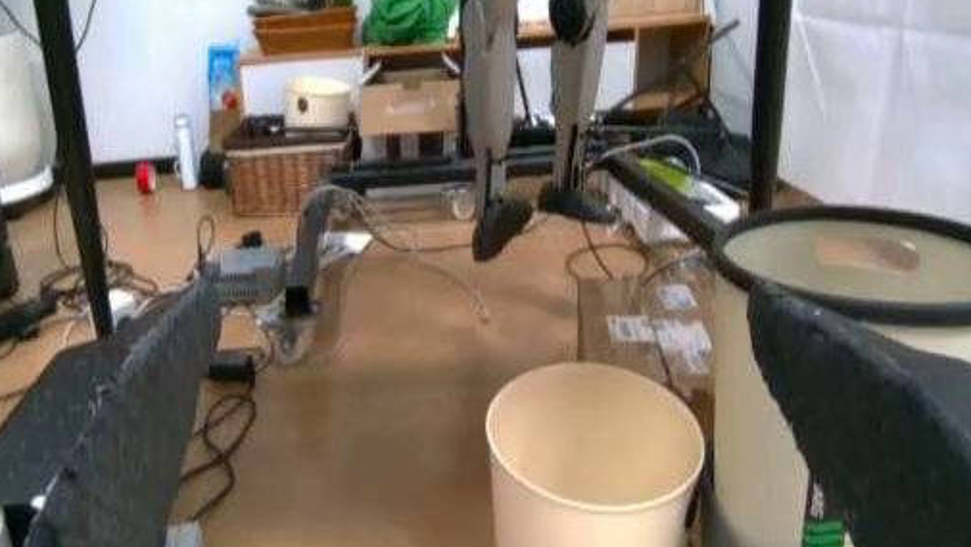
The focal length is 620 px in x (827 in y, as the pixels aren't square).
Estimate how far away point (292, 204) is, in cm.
212.6
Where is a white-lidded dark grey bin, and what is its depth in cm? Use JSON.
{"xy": [770, 457], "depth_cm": 49.4}
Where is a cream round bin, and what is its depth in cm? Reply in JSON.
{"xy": [595, 524], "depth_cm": 56.8}
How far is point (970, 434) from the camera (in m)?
0.08
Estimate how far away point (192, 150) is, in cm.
247.0
